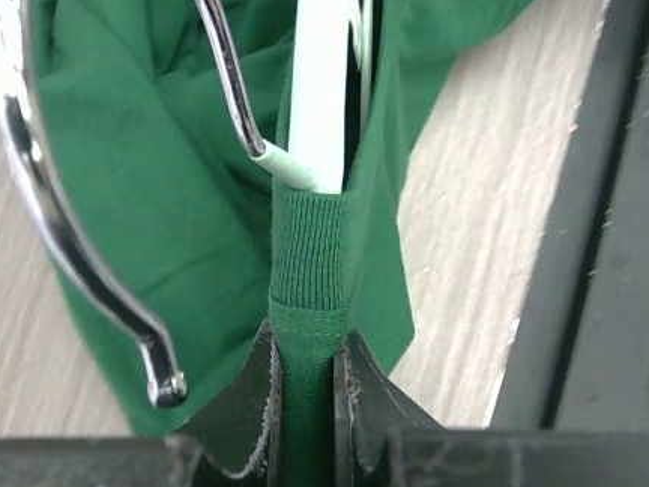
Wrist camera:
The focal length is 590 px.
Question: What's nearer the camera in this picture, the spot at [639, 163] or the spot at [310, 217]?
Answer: The spot at [310, 217].

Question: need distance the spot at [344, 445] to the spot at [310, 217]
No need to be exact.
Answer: About 0.05 m.

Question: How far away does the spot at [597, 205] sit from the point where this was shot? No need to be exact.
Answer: About 0.35 m.

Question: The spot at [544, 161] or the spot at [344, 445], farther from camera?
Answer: The spot at [544, 161].

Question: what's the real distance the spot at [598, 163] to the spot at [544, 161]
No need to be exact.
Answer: About 0.03 m.

